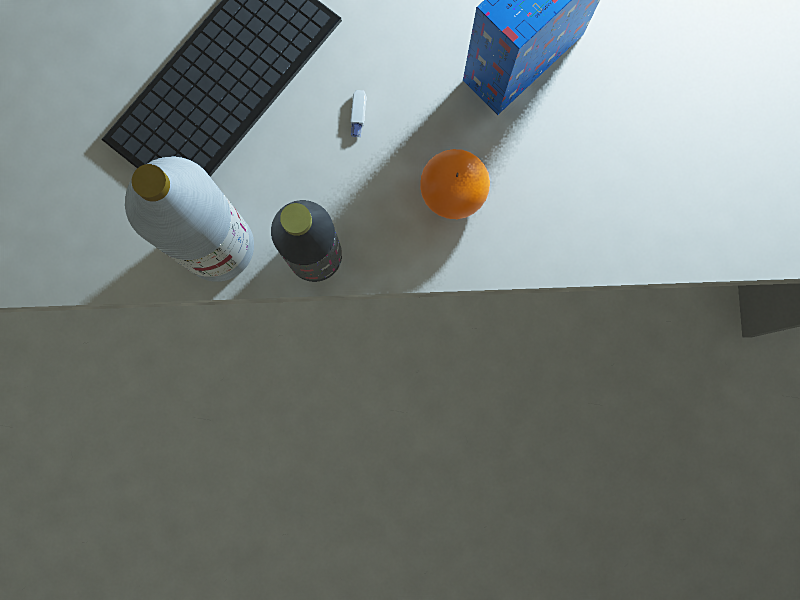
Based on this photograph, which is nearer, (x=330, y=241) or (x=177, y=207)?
(x=177, y=207)

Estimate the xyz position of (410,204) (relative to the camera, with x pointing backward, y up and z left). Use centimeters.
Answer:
(-112.9, 11.6, -1.3)

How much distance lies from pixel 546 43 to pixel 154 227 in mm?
470

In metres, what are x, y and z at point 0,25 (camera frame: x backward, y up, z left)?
(-1.157, 0.341, 0.496)

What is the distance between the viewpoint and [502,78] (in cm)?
103.5

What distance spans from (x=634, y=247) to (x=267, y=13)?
53.0 centimetres

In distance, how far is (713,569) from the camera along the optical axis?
185.0 cm

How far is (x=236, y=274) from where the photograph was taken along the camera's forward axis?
1.111 meters

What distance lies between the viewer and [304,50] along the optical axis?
1.139 metres

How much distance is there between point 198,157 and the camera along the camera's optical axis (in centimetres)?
111.9

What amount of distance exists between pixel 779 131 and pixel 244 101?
0.654m

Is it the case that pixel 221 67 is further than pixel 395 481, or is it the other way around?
pixel 395 481

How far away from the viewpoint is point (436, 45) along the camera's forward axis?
1.154 m

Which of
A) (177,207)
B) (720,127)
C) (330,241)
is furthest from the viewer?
(720,127)

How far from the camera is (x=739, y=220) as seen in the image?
112.7 centimetres

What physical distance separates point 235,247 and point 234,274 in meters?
0.088

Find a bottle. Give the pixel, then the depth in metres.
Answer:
[307, 240], 0.945 metres

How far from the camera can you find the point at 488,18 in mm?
941
